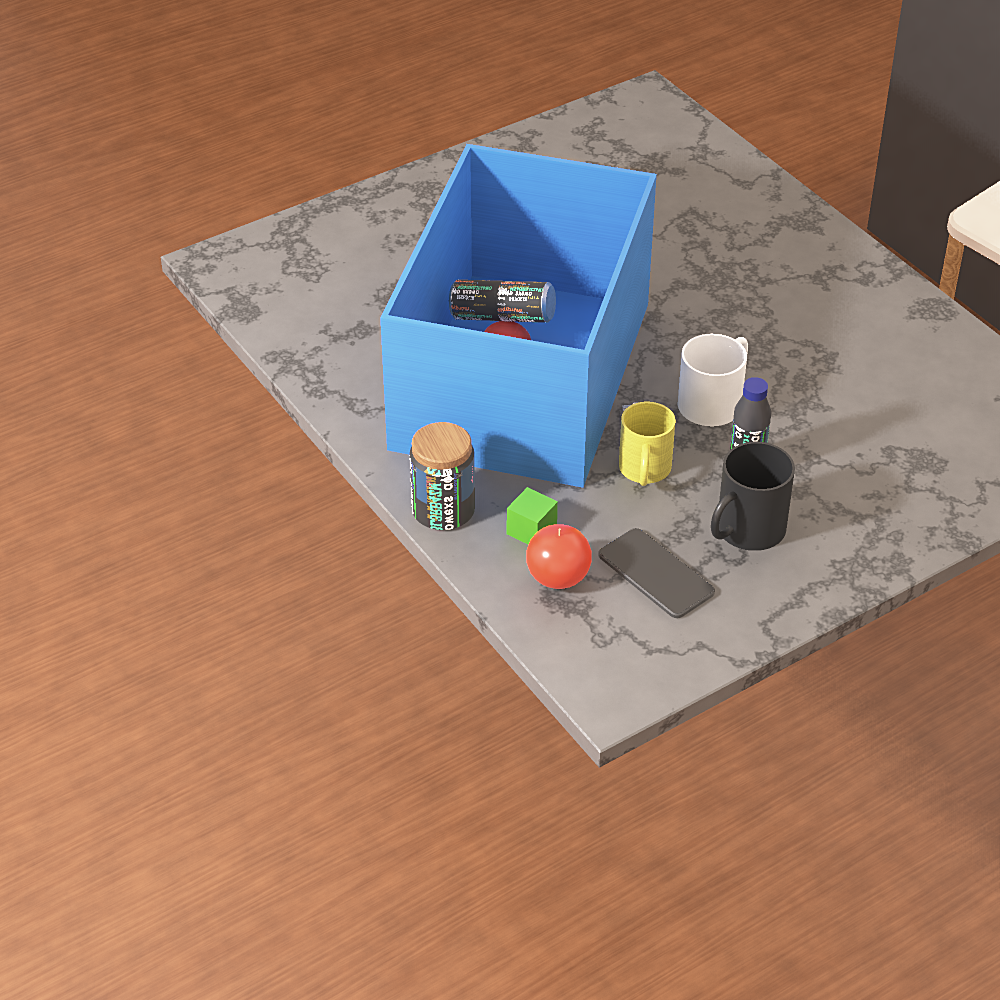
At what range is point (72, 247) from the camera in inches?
163.63

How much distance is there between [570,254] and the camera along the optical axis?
284.2 cm

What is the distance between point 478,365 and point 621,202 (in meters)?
0.384

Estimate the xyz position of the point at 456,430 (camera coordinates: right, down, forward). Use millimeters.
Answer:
(-53, -84, 2513)

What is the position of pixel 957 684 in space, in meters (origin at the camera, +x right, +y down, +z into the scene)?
(0.738, 0.298, 3.336)

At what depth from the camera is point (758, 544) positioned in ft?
8.287

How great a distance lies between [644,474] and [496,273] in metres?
0.482

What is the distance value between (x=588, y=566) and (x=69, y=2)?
9.476 ft

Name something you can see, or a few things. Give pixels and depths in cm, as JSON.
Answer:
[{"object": "mug", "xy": [712, 378], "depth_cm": 263.8}]

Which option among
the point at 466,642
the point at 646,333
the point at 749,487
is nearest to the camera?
the point at 749,487

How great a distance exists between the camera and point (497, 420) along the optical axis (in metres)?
2.573

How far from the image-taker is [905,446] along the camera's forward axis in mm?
2668

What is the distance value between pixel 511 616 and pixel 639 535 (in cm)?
20.3

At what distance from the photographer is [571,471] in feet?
8.526

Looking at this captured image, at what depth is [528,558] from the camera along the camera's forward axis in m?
2.463

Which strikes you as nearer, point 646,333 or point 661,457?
point 661,457

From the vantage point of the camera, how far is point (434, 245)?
8.766 ft

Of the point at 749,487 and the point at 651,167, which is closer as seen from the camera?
the point at 749,487
